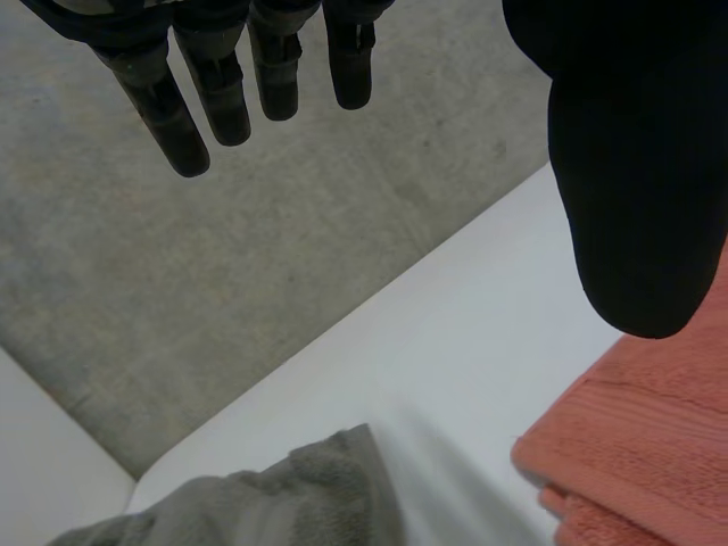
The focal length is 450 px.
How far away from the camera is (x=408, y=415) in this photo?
38.0cm

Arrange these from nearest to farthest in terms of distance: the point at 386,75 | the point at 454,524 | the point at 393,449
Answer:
the point at 454,524, the point at 393,449, the point at 386,75

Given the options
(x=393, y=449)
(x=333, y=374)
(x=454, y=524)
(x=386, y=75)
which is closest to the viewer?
(x=454, y=524)

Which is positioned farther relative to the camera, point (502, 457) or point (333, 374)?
point (333, 374)

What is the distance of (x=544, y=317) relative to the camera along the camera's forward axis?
0.389 m

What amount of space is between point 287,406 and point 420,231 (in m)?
0.357

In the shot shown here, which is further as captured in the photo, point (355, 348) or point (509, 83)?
point (509, 83)

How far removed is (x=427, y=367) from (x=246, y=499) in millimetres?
196

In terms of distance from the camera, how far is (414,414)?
376 millimetres

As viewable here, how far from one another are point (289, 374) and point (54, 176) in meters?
0.410

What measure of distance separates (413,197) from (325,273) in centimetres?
19.0

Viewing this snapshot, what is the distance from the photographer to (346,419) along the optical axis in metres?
0.434

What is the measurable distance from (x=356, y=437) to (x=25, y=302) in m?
0.520

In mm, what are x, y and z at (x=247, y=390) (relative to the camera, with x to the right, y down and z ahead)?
(-182, 176, 690)

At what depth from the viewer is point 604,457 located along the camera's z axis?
0.771ft

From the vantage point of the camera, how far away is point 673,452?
220mm

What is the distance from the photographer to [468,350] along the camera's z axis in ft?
1.357

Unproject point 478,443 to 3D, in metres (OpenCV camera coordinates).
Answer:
(0.078, 0.115, 0.307)

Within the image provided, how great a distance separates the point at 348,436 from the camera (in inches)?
13.79

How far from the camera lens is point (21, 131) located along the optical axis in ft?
1.861

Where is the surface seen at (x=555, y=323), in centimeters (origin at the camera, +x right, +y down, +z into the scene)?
(16.0, 3.9, 37.3)

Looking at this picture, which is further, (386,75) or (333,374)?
(386,75)

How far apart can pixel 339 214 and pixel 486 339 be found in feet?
1.179
